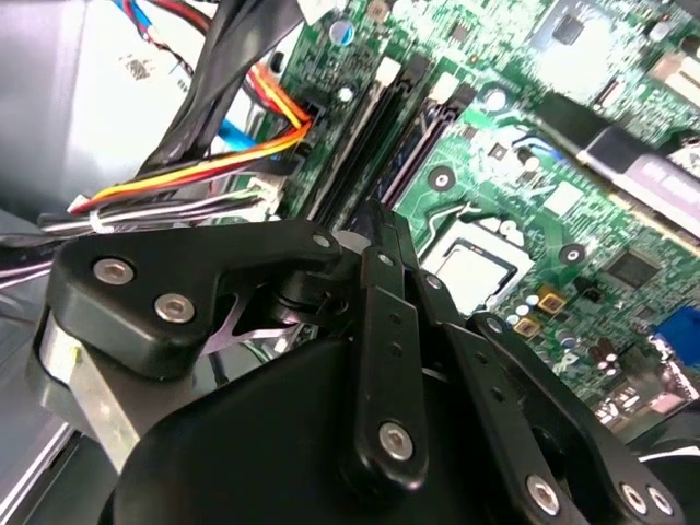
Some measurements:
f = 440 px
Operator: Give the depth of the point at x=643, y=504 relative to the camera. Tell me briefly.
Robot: 7.9cm, roughly.
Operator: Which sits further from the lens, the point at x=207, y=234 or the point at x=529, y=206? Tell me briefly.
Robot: The point at x=529, y=206.
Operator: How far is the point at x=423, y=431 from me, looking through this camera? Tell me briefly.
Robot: 6.9cm from the camera.
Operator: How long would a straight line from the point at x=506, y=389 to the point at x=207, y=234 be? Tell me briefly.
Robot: It comes to 7.3cm.
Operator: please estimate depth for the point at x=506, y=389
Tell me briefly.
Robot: Estimated at 9.0cm.
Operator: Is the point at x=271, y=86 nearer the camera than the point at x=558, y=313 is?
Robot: Yep.
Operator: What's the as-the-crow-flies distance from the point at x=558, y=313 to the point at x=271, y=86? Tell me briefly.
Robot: Just about 18.1cm.
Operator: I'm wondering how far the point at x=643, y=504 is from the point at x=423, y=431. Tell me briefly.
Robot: ~4.7cm
